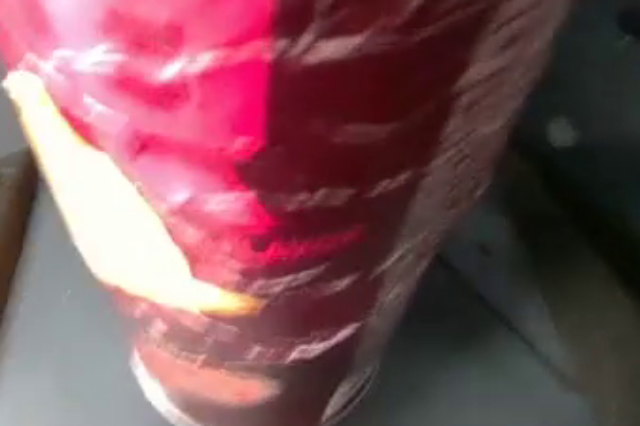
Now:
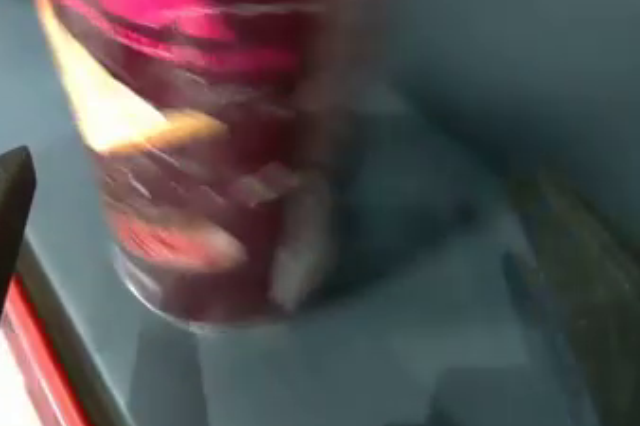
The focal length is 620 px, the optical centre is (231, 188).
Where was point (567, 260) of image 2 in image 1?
on the gripper
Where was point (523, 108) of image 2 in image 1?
out of view
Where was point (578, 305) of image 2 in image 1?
on the gripper
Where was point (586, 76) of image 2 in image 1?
out of view
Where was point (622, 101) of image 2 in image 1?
out of view
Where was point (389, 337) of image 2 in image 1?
out of view
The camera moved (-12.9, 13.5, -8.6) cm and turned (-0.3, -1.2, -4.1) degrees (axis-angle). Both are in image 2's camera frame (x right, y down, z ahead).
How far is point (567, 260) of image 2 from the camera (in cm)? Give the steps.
In image 1: it moves with the camera, so can't triangulate
Estimated depth ≈ 10.1 cm
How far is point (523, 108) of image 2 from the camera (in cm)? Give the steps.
In image 1: out of view, so can't triangulate
Estimated depth ≈ 22.1 cm
